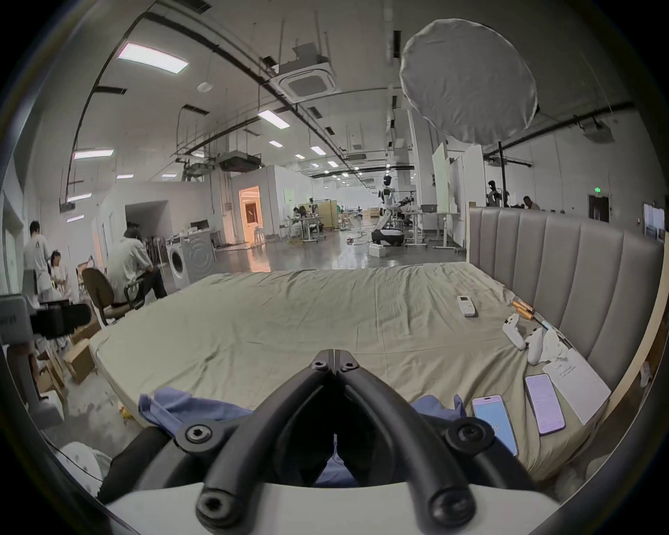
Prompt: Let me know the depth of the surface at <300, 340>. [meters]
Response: 0.56 metres

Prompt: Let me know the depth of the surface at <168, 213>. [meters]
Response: 5.49 metres

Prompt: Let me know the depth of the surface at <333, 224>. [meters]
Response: 7.70 metres

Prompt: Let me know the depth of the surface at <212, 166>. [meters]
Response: 6.41 metres

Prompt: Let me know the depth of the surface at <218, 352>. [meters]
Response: 0.50 metres

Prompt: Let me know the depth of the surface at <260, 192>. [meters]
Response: 7.19 metres

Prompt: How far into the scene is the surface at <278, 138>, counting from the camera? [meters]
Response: 6.94 metres

